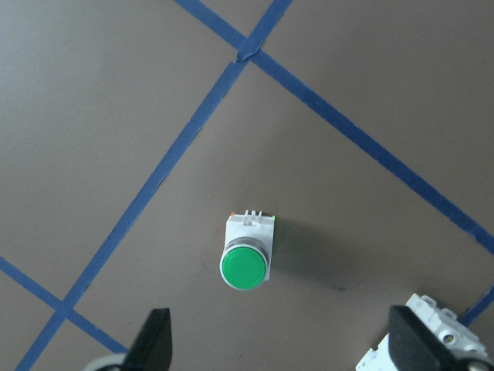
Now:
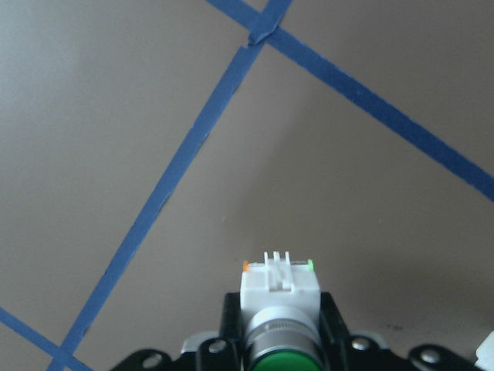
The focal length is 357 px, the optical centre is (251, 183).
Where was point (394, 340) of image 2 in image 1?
[338, 299]
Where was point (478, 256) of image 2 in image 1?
[403, 233]
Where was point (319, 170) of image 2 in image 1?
[285, 160]
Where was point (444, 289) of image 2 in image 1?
[377, 258]
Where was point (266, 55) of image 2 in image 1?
[250, 70]
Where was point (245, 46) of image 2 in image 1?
[233, 62]
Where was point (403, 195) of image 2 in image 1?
[348, 183]
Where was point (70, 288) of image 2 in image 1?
[76, 250]
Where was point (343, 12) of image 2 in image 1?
[309, 43]
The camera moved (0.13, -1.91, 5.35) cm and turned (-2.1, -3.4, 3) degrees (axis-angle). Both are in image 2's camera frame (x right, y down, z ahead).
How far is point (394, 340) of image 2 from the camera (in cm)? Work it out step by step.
Same point in image 1: (338, 299)
Lens distortion: small
With the camera's turn undone = (338, 299) rotated by (2.1, 3.4, -3) degrees = (365, 281)
Shift in y = 281 - 340 = -59 px
Pixels from centre = 281 - 183 = 98 px
Depth = (focal length · move down - pixels from centre · move ahead) / shift = (357 · (-1.91) - 98 · 5.35) / (-59) = (-681.87 - 524.3) / (-59) = -1206.17 / (-59) = 20.4 cm
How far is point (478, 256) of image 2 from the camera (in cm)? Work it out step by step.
Same point in image 1: (403, 233)
Lens distortion: small
With the camera's turn undone = (403, 233) rotated by (2.1, 3.4, -3) degrees = (430, 212)
Shift in x = 430 - 478 = -48 px
Pixels from centre = 430 - 251 = 179 px
Depth = (focal length · move right - pixels from centre · move ahead) / shift = (357 · 0.13 - 179 · 5.35) / (-48) = (46.41 - 957.65) / (-48) = -911.24 / (-48) = 19.0 cm
